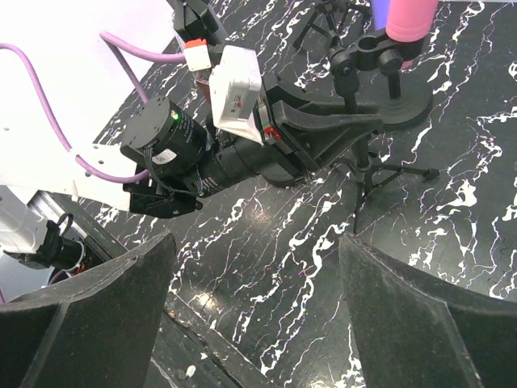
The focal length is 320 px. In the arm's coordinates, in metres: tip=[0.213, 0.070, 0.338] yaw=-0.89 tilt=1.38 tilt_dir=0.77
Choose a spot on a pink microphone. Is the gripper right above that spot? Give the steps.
Pink microphone: pixel (409, 16)
Going straight down, the gripper lands at: (357, 323)
Offset right in the picture ≈ 0.102 m
Offset up in the picture ≈ 0.163 m
Picture right, in the arm's axes = (cos(yaw), sin(yaw)) = (cos(-0.89), sin(-0.89)) = (0.629, -0.777)
Picture up, in the arm's axes = (-sin(yaw), cos(yaw)) = (0.777, 0.629)
Move = offset right * picture right + offset up * picture up = 0.102 * (0.629, -0.777) + 0.163 * (0.777, 0.629) = (0.191, 0.023) m
Target = tip + move = (0.213, 0.070) + (0.191, 0.023) = (0.404, 0.093) m
Length of the move = sqrt(0.191^2 + 0.023^2) = 0.192 m
Lined up (within 0.02 m)? 0.192 >= 0.02, so no
